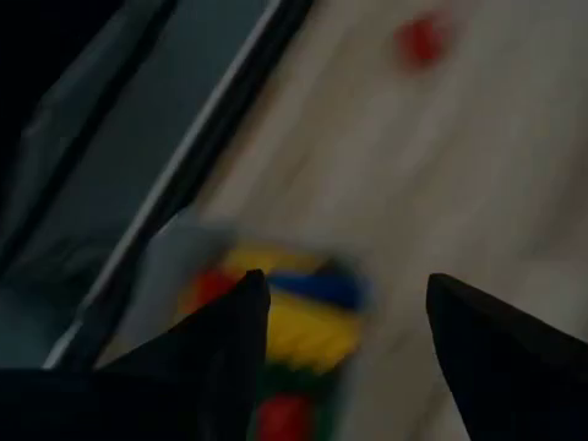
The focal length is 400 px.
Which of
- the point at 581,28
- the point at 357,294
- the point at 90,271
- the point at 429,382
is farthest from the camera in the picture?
the point at 90,271

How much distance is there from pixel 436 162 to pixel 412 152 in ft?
0.07

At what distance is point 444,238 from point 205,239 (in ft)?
0.56

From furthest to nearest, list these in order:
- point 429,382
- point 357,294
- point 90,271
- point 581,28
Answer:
point 90,271, point 581,28, point 429,382, point 357,294

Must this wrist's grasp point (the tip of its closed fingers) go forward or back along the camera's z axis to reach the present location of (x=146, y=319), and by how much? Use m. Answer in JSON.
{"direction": "forward", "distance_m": 0.145}

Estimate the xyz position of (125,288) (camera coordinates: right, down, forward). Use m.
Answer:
(-0.135, 0.055, 0.325)

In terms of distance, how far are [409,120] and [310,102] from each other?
0.279ft

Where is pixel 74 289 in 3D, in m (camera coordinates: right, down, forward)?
(-0.185, 0.058, 0.343)

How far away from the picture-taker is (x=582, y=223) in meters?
0.26

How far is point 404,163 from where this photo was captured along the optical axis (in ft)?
1.00

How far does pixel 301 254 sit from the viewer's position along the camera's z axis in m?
0.31

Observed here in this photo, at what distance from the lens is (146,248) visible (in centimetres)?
33.1

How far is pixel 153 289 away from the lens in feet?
0.84

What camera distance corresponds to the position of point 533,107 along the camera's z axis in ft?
0.95

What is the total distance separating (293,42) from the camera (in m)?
0.36

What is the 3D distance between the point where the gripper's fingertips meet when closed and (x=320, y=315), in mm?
128

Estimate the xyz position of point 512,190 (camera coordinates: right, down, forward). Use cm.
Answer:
(16.1, -2.2, 28.1)

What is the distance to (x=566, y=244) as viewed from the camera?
264 millimetres

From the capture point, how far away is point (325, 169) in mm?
321

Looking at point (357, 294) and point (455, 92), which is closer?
point (357, 294)

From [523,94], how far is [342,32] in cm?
15.9

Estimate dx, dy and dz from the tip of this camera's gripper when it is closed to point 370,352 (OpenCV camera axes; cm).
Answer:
(3.9, 7.5, 17.3)

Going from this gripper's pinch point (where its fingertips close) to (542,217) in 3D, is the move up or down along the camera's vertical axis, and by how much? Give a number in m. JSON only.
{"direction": "up", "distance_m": 0.022}

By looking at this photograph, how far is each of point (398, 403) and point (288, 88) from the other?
26.5cm

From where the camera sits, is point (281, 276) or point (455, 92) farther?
point (455, 92)

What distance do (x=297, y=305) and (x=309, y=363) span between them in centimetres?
3.9

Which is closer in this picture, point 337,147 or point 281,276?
point 281,276
